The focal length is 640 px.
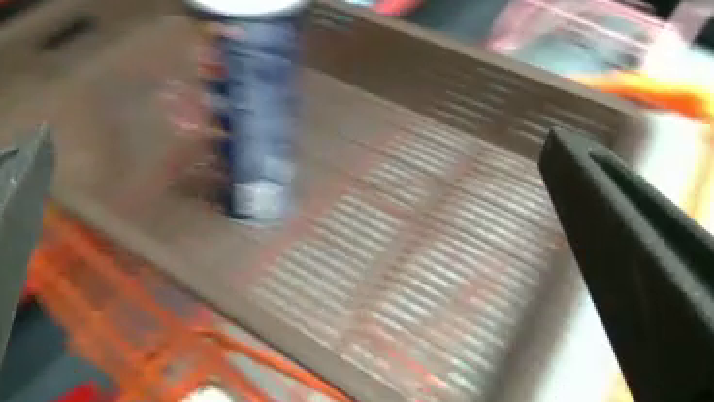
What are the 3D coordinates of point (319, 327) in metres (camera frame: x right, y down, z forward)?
(-0.029, 0.091, 0.469)

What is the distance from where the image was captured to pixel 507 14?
177.5cm

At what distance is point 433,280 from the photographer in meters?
0.509

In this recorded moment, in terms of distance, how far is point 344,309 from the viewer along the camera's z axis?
48.2cm

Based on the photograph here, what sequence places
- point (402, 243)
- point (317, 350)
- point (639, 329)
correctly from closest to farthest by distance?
point (639, 329) < point (317, 350) < point (402, 243)

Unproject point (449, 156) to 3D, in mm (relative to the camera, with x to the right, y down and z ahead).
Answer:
(81, -41, 598)

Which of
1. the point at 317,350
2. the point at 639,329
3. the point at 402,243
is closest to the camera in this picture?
the point at 639,329

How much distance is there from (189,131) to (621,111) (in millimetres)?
364

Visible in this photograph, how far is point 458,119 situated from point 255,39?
0.959ft

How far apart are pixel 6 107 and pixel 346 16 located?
32.7 centimetres

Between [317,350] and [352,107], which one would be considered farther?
[352,107]

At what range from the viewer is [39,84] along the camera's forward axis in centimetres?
56.1

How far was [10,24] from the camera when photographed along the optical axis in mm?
534

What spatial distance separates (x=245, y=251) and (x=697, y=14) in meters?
2.164

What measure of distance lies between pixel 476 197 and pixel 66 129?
0.371 meters

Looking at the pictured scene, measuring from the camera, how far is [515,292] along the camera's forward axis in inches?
20.03

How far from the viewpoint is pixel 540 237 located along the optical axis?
54.9cm

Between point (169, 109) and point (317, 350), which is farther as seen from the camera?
point (169, 109)

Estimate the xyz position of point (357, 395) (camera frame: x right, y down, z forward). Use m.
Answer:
(-0.001, 0.102, 0.345)

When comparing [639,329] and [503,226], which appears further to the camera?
[503,226]

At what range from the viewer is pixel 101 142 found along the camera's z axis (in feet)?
1.801

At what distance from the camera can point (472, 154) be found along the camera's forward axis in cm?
60.3

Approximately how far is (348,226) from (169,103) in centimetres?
21.0
